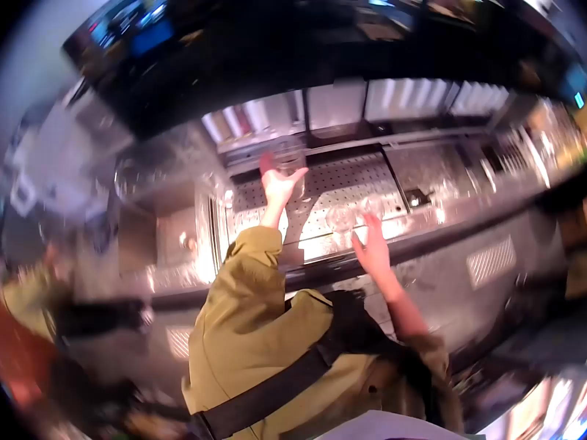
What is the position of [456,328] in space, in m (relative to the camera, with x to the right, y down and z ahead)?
(1.067, 0.729, 1.082)

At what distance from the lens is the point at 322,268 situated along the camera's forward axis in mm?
1407

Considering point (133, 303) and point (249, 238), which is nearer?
point (249, 238)

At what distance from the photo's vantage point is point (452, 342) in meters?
1.08

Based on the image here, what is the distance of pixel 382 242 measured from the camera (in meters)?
0.50

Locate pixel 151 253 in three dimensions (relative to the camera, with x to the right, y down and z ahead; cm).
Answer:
(-72.2, 16.8, 97.4)

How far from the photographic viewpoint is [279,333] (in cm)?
20.8

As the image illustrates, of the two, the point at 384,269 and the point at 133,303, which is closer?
the point at 384,269

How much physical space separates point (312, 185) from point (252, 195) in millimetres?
198

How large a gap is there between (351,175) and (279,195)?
319 mm

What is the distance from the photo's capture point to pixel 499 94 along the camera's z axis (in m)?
0.49

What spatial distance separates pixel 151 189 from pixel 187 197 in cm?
25.0

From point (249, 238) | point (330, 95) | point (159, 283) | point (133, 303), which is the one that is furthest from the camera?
point (133, 303)

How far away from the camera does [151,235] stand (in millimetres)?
1039

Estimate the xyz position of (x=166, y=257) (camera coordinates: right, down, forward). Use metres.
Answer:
(-0.644, 0.186, 1.004)

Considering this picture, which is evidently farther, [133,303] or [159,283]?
[133,303]

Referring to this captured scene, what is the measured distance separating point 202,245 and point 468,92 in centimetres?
101.6

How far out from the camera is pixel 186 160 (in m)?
0.77

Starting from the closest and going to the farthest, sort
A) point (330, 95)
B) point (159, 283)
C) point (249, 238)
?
point (249, 238)
point (330, 95)
point (159, 283)

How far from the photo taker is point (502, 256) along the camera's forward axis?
1.17m

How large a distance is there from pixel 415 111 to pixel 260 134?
48.8 cm

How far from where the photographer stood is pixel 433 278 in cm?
124.3

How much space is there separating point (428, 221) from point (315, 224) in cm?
36.9
